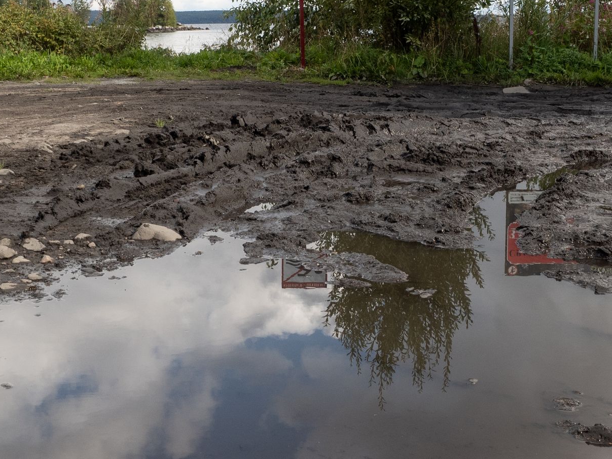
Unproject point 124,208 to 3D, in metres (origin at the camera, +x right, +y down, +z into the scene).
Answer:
(-1.29, -0.15, 5.65)

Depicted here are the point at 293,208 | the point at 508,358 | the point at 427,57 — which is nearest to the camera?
the point at 508,358

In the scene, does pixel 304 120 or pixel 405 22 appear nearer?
pixel 304 120

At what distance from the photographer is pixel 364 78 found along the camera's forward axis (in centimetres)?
1445

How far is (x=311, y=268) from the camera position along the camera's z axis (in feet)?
14.7

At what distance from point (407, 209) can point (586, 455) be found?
315 cm

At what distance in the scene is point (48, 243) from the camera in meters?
4.90

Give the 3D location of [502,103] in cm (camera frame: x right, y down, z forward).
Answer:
(296, -190, 1138)

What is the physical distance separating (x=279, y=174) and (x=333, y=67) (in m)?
8.71

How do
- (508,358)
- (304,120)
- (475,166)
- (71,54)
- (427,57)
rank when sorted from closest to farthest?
(508,358), (475,166), (304,120), (427,57), (71,54)

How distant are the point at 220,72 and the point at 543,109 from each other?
6960mm

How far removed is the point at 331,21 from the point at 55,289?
13.5 metres

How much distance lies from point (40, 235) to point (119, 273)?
0.85 m

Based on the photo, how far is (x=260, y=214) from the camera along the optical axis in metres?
5.60

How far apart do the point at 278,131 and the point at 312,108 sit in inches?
92.8

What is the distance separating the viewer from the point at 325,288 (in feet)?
13.8

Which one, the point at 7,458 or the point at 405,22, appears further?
the point at 405,22

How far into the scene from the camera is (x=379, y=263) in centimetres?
453

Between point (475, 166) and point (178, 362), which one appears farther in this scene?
point (475, 166)

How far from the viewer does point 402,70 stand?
47.6 feet

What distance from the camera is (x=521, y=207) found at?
574cm

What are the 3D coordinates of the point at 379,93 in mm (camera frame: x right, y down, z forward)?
(1195, -2210, 12364)

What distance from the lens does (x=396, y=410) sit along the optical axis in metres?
2.91
